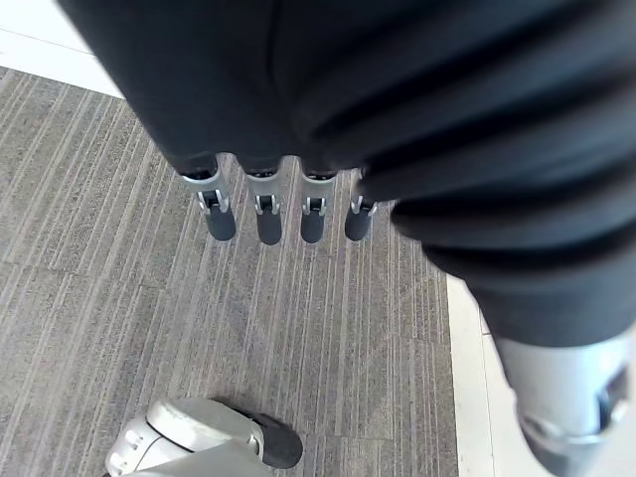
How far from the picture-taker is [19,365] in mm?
439

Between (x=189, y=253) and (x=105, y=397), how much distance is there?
0.254 metres

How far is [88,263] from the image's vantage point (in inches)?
19.92

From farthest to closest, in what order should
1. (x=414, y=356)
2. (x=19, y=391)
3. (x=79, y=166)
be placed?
(x=414, y=356) → (x=79, y=166) → (x=19, y=391)

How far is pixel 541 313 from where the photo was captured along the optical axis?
0.069m

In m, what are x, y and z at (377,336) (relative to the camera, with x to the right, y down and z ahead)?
(0.108, 0.188, 0.633)

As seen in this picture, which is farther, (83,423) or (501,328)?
(83,423)

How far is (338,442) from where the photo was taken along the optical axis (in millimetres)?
550

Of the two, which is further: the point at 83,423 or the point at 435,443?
the point at 435,443

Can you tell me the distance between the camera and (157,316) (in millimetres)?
516

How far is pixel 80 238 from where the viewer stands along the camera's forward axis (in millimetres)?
511

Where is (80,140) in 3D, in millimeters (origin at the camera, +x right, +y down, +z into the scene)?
(-450, -196, 553)

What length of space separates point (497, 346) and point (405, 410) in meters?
0.609

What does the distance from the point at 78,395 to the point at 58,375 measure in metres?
0.042

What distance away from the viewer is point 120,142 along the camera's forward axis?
575 millimetres

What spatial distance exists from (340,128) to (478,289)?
0.049 m

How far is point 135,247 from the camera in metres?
0.534

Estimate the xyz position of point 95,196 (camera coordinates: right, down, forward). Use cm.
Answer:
(-40.9, -9.1, 53.6)

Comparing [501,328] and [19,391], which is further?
[19,391]

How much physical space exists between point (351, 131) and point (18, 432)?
0.636 meters

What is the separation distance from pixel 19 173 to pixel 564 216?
73.2cm

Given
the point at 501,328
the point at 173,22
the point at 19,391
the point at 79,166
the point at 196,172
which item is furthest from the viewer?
the point at 79,166

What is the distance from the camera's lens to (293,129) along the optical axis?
7.1 cm
